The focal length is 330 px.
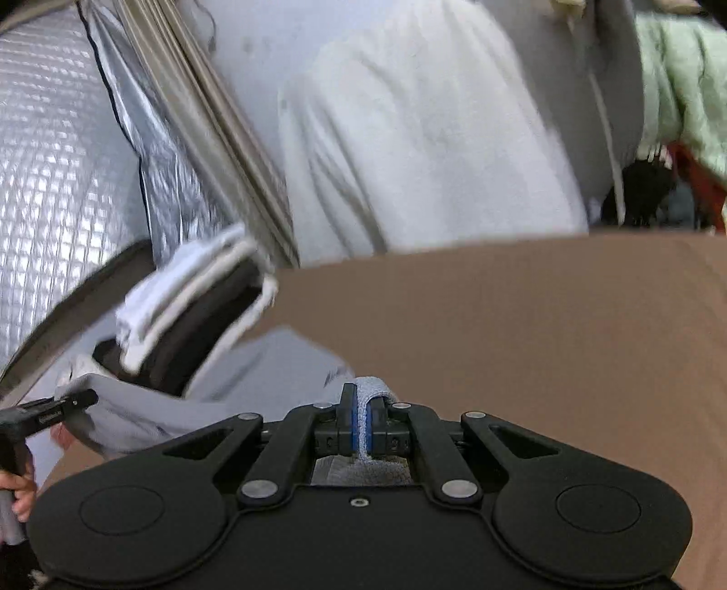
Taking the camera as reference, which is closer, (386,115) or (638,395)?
(638,395)

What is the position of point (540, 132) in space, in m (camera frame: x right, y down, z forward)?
(0.383, -0.385, 0.558)

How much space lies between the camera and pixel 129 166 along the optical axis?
3.601 ft

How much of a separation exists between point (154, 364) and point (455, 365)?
19.71 inches

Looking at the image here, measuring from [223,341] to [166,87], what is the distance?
1.288 m

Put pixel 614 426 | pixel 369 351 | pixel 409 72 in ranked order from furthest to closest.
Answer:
pixel 409 72, pixel 369 351, pixel 614 426

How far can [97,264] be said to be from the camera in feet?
3.102

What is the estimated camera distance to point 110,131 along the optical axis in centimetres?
100.3

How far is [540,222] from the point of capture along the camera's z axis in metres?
0.640

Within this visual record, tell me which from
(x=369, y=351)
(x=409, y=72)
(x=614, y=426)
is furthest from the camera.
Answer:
(x=409, y=72)

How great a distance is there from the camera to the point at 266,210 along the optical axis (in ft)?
4.847

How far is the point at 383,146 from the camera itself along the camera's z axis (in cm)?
72.9

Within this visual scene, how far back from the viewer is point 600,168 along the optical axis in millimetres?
609

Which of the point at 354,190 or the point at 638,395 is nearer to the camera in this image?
the point at 638,395

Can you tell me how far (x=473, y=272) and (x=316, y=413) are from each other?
0.468 m

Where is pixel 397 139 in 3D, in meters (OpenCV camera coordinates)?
(0.092, -0.416, 0.714)

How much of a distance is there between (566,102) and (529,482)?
33.46 inches

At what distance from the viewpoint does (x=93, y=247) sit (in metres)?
0.939

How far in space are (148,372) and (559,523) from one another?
2.066 ft

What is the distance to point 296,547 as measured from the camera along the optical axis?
43mm

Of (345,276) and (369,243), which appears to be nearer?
(345,276)

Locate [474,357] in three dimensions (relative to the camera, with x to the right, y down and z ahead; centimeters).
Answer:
(13.2, 4.7, 36.8)

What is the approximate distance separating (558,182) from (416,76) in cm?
39.3
